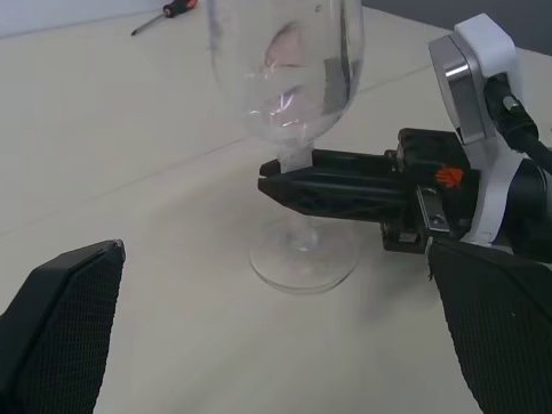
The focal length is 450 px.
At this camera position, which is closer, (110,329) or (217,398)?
(110,329)

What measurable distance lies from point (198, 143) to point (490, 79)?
27.1cm

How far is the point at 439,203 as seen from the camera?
0.22 m

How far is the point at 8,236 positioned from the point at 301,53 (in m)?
0.23

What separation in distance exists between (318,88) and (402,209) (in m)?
0.08

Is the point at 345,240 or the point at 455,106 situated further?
the point at 345,240

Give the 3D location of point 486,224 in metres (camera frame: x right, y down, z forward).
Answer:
(0.097, 0.008, 0.216)

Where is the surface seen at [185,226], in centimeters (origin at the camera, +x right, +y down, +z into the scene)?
(-6.3, 1.3, 31.2)

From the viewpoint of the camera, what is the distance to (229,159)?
1.264ft

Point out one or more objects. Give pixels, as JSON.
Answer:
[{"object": "upright wine glass", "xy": [286, 74]}]

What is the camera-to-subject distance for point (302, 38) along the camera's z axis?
191 millimetres

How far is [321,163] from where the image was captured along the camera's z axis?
0.25m

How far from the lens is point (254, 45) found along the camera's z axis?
0.636 feet

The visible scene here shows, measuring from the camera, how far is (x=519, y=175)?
216 mm

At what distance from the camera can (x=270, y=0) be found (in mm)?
183

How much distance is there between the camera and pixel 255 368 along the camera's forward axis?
231 mm

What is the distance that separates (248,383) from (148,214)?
14.8 cm

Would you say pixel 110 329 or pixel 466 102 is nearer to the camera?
pixel 110 329
